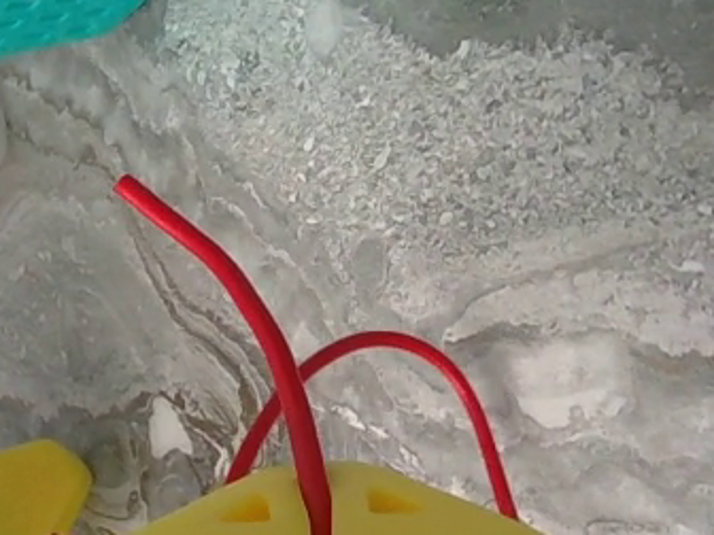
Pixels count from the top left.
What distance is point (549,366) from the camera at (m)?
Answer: Around 0.153m.
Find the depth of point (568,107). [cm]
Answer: Around 14.5cm.
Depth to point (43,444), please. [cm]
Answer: Around 23.7cm.
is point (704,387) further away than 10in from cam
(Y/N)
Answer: N.
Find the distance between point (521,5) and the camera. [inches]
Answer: Around 5.8in.
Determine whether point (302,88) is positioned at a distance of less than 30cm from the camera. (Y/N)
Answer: Y.
